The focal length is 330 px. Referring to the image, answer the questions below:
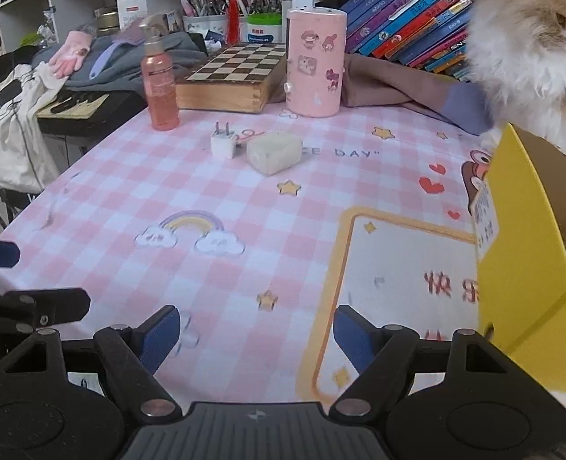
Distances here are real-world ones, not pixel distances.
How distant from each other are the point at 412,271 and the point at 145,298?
9.13 inches

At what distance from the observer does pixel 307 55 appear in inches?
16.28

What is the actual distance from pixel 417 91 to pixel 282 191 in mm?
340

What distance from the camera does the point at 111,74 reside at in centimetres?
51.0

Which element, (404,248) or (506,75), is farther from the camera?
(506,75)

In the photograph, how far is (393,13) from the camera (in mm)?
539

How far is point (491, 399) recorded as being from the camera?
0.053 metres

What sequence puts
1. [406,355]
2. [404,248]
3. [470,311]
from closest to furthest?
1. [406,355]
2. [470,311]
3. [404,248]

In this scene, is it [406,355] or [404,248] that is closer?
[406,355]

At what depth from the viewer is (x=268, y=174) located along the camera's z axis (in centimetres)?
37.0

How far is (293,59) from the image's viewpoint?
42.8cm

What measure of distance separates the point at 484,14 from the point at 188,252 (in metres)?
0.483

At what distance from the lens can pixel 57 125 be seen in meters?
0.494

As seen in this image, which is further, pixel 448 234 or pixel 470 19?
pixel 470 19

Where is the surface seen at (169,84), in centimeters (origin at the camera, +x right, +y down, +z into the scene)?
(-15.1, -19.7, 40.1)

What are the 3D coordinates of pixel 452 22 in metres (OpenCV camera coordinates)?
(0.351, -0.411, 0.510)

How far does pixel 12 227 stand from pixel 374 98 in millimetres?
563

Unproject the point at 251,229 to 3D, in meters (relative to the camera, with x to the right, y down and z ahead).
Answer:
(-0.029, 0.000, 0.311)

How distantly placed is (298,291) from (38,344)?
0.214 metres

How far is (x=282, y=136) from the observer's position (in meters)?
0.380

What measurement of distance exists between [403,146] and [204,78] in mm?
316

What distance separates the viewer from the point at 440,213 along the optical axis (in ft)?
1.122

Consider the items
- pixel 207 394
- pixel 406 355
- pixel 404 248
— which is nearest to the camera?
pixel 406 355
